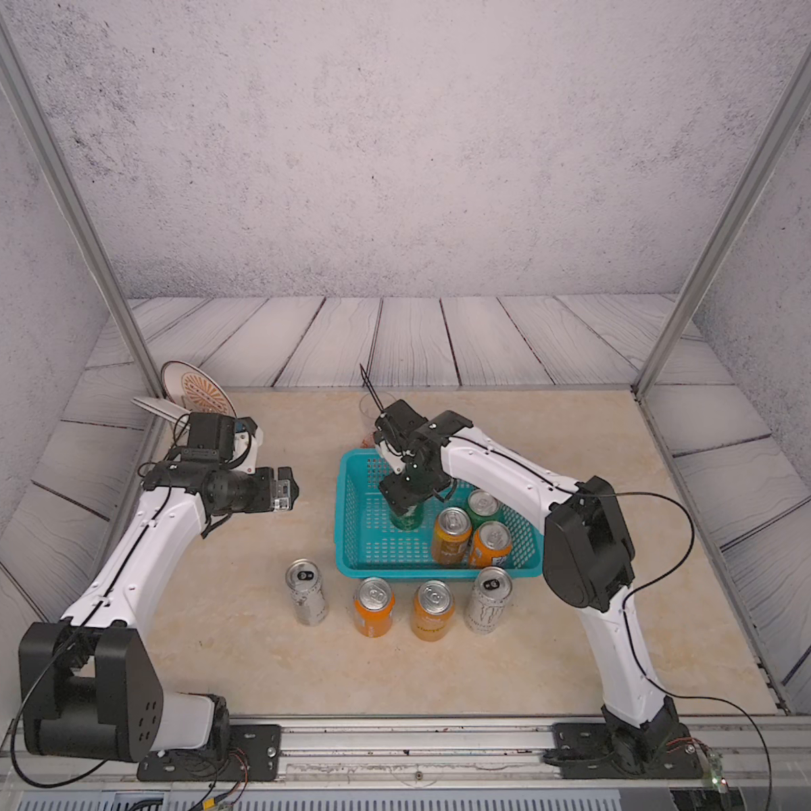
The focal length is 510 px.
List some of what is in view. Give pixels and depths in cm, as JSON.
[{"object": "white monster energy can", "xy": [489, 597], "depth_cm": 76.5}, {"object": "silver drink can", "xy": [303, 576], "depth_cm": 77.9}, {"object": "patterned upright plate", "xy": [184, 385], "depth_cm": 105.9}, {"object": "white flat plate", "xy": [160, 409], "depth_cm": 92.0}]
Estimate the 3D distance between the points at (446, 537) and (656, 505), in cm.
48.2
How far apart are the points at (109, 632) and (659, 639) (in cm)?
84.1
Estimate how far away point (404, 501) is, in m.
0.848
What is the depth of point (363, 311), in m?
1.099
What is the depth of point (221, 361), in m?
1.208
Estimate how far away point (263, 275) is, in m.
1.038
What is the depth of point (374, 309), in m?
1.098
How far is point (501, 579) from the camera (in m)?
0.773
